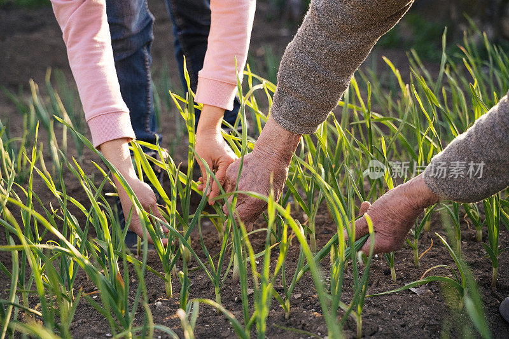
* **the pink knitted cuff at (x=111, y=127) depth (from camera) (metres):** 1.2
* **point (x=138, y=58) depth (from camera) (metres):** 1.5
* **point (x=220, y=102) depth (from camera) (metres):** 1.3
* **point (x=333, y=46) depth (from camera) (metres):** 1.1
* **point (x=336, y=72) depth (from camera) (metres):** 1.1
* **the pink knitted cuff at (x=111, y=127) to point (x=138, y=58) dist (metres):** 0.4
